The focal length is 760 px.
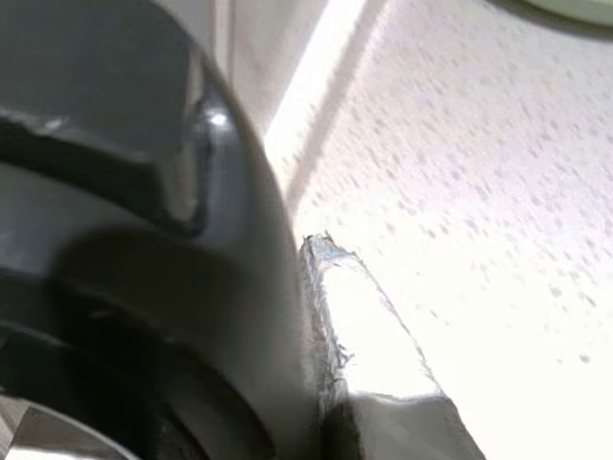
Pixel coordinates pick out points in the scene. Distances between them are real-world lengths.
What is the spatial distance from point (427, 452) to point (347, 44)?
1.036ft

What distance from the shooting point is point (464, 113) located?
367 mm

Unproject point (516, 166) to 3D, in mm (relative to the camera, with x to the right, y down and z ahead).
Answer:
(86, -26, 350)

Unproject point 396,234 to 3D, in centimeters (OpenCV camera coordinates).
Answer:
(3.5, 0.3, 32.3)

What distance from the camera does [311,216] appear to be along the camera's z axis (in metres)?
0.324

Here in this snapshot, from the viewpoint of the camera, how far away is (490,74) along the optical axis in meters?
0.384

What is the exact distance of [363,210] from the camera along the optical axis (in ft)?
1.080

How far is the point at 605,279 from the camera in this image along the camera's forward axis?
1.040 ft

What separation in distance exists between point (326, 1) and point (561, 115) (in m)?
0.124

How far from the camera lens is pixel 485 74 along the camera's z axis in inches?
15.12

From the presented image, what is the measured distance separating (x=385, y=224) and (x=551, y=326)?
0.241ft

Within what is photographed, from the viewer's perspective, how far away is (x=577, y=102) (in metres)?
0.377

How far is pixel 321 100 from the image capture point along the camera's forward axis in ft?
1.178

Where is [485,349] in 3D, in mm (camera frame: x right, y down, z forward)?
(64, 45, 293)

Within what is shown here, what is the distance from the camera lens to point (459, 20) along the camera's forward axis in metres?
0.406
